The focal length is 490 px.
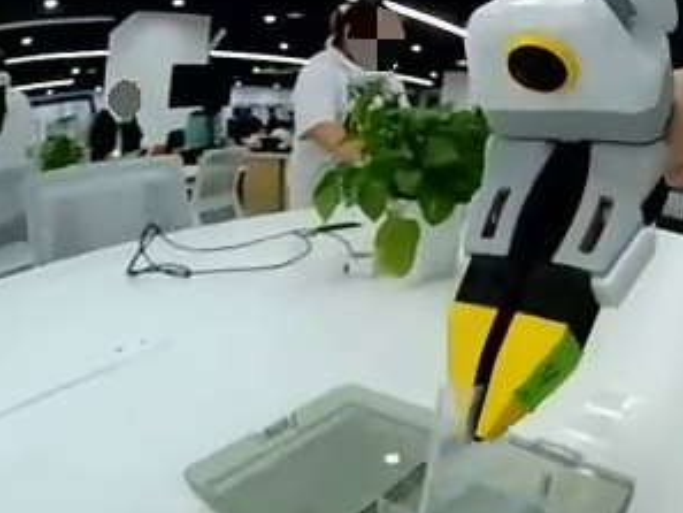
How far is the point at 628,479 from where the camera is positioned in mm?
218

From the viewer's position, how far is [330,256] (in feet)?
2.95

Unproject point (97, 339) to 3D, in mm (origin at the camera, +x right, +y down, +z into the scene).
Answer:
(-312, 84, 549)

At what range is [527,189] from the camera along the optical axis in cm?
18.3

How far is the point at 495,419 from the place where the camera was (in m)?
0.15

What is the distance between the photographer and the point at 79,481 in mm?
299

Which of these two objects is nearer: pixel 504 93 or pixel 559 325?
pixel 559 325

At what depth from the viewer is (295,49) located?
5.51 meters

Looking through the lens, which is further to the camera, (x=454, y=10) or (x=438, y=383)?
(x=454, y=10)

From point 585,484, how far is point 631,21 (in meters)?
0.25

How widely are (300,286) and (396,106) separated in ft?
1.04

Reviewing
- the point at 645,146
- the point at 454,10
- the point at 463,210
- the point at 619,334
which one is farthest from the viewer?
the point at 454,10

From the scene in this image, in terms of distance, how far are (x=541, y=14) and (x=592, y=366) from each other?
1.418ft

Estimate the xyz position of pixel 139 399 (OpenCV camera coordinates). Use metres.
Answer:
(-0.197, 0.120, 0.415)

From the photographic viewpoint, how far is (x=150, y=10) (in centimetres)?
503.6

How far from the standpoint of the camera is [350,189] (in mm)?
730

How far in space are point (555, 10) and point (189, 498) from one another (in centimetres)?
33.3

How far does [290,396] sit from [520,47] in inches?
13.75

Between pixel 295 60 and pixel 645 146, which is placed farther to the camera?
pixel 295 60

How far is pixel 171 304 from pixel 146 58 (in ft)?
17.78

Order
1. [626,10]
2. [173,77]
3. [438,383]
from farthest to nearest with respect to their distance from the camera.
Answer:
[173,77]
[438,383]
[626,10]

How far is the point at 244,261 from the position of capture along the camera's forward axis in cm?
87.4

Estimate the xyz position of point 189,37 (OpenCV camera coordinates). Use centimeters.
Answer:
(-196.4, -263.3, 524.6)
